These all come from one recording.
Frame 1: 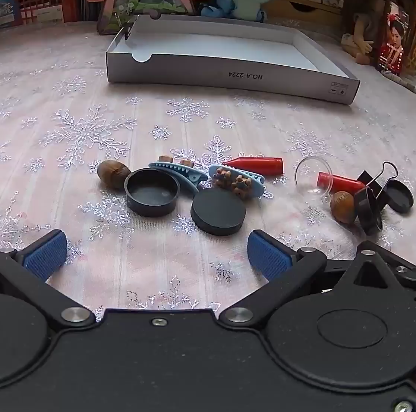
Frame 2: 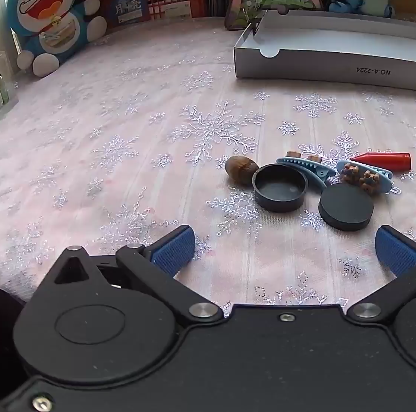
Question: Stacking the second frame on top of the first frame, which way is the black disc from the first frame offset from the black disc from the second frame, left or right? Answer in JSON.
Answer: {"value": "left"}

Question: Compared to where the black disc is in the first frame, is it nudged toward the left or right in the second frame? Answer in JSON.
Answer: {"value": "right"}

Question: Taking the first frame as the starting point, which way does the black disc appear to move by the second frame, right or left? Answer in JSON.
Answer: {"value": "right"}

